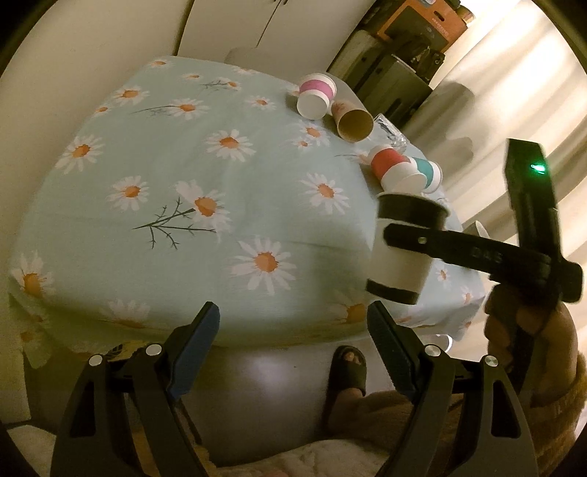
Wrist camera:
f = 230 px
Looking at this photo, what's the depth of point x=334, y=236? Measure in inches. 9.7 inches
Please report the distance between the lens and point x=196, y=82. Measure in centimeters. 28.5 centimeters
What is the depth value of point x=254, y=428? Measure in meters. 0.428 meters
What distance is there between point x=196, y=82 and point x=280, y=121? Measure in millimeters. 171 millimeters
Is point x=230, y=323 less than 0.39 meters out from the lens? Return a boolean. True
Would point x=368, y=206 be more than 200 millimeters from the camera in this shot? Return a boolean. True
